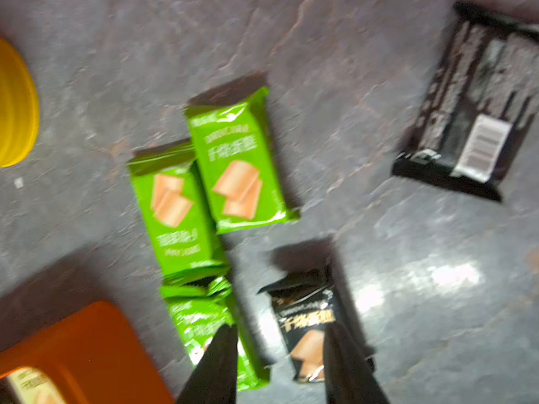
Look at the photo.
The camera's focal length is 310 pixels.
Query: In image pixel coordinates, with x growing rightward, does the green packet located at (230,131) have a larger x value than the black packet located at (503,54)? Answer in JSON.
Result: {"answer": "no"}
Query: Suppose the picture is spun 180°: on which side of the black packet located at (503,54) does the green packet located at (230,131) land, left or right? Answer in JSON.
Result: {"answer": "right"}
